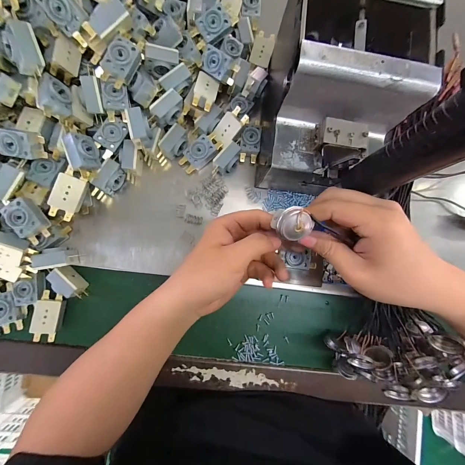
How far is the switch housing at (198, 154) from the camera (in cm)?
30.6
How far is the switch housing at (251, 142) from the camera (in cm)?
31.6
